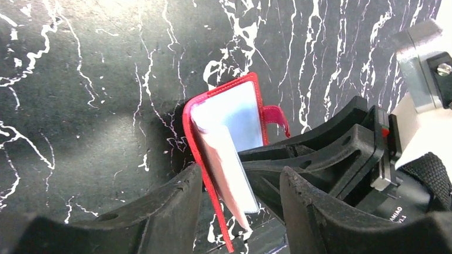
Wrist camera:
Tell me whether the jaws would still fall short of the card holder at x=226, y=116 once pushed 6.5 centimetres along their axis. Return a boolean.

true

